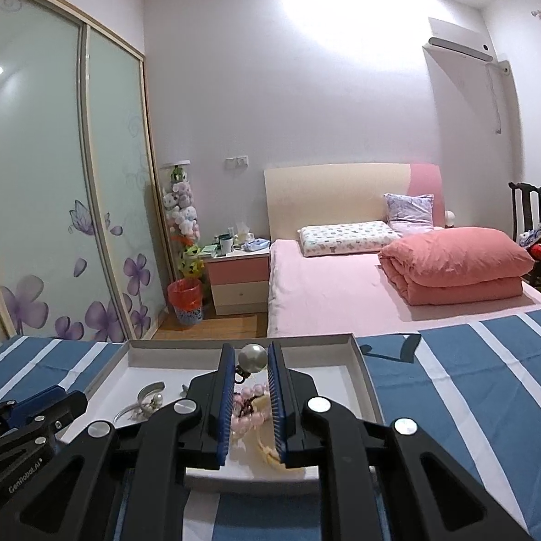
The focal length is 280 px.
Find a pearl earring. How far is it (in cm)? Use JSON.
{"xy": [252, 358], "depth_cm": 12.4}
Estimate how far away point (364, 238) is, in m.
1.688
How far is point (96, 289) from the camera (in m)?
1.397
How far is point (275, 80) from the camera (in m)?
1.821
